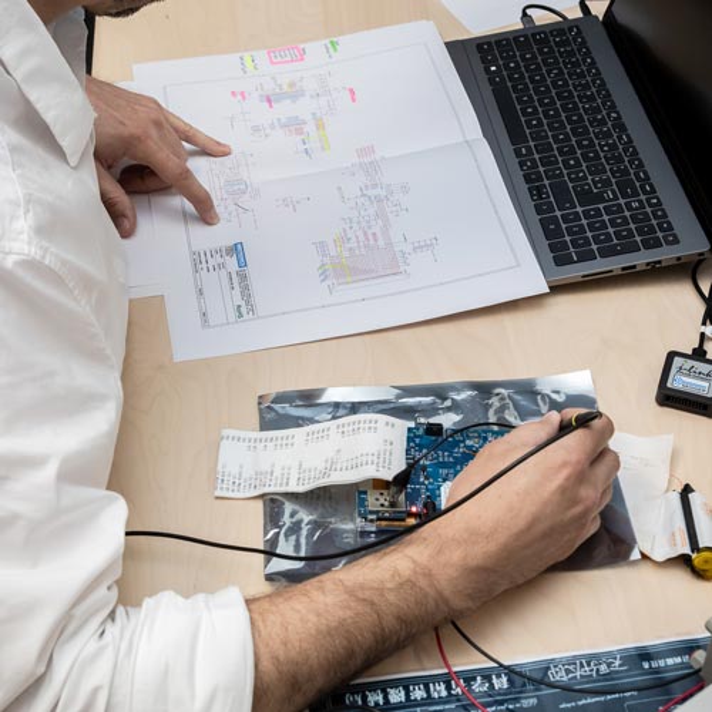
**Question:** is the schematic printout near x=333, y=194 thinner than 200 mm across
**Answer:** no

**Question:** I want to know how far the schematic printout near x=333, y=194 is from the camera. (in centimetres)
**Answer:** 166 cm

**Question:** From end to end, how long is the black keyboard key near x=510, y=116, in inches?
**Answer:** 4 in

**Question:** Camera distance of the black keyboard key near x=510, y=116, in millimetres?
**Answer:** 1724 mm

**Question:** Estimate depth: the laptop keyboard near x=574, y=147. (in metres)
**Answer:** 1.68 m

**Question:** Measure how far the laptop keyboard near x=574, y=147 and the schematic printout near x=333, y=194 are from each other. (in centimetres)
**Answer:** 29 cm

